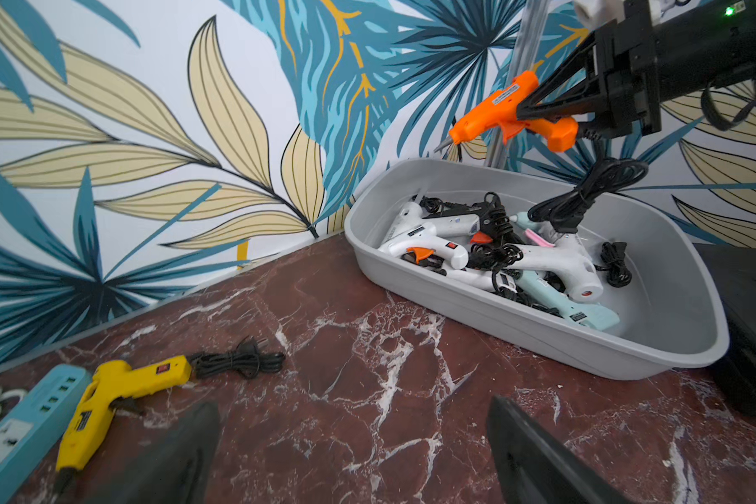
shift to point the fingers at the orange glue gun @ x=494, y=112: right: 16 centimeters, up: 7 centimeters
shift to point the fingers at the blue power strip: left: 34 centimeters, down: 21 centimeters
sideways offset of the yellow glue gun @ x=119, y=385 from fingertips: left: 28 centimeters
